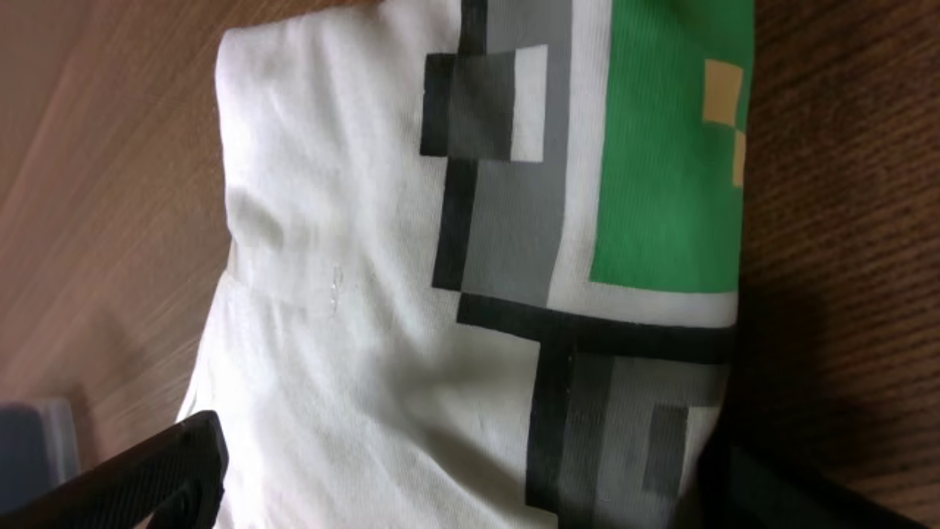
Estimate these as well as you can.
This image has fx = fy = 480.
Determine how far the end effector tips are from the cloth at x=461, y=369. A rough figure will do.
0.02 m.
